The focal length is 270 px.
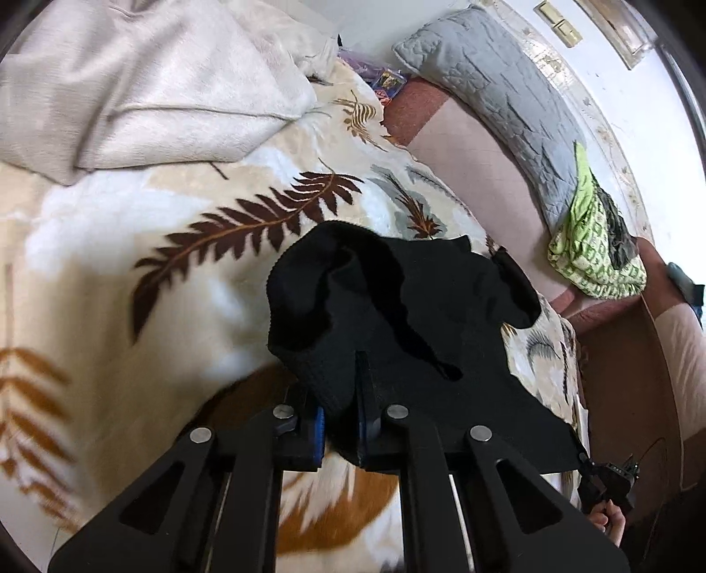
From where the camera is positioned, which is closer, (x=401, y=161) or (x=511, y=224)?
(x=401, y=161)

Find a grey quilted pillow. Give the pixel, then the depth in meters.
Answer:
(499, 88), 0.388 meters

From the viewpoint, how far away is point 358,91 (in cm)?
43.5

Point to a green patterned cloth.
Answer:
(591, 247)

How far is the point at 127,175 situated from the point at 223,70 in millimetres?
100

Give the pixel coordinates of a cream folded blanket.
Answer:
(146, 88)

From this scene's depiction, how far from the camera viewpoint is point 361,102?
0.436 metres

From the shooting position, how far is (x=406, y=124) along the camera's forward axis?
19.84 inches

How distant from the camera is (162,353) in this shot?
4.00 inches

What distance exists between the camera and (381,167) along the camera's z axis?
1.057 feet

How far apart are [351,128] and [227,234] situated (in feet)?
1.066

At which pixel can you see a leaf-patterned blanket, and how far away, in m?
[177, 265], 0.123 m

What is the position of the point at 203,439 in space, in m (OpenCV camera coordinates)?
(-0.039, 0.043, 0.062)

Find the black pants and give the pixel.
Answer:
[397, 309]

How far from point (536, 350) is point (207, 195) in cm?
53.7

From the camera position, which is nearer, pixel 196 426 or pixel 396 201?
pixel 196 426

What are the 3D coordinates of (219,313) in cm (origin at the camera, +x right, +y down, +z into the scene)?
(-6.0, 1.2, 12.8)

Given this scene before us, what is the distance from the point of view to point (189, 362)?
10.8cm

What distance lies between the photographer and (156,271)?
0.115 meters

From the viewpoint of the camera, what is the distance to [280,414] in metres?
0.078

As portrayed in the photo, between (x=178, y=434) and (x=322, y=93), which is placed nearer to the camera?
(x=178, y=434)

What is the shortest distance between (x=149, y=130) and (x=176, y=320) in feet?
0.388
